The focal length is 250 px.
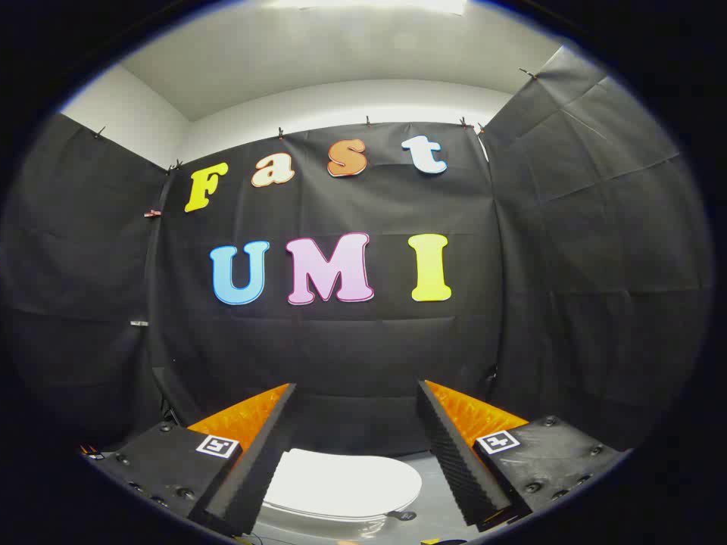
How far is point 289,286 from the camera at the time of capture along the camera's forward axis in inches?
40.35

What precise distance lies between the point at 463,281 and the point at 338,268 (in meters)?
0.516

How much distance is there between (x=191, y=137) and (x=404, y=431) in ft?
9.042

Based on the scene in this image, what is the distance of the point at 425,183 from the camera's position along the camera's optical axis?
105.5 centimetres

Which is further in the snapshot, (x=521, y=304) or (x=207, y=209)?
(x=207, y=209)

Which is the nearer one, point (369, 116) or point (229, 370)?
point (229, 370)

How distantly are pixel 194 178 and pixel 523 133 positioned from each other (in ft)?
6.064

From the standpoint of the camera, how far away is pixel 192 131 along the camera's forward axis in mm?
1429

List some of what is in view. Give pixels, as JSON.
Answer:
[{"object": "small dark fitting", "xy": [407, 515]}, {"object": "white toilet", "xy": [322, 520]}, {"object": "pale grey floor", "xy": [443, 508]}]

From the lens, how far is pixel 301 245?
1.061m

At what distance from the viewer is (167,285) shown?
3.545 ft

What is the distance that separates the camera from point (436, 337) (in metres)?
0.919

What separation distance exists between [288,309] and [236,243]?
471 mm

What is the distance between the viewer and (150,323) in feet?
3.273

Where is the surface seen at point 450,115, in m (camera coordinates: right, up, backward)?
(0.539, 1.115, -1.159)

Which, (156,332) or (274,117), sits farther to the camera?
(274,117)

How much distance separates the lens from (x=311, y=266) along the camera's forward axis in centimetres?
103.5

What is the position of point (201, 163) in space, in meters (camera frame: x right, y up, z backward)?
(-1.067, 0.849, -1.242)
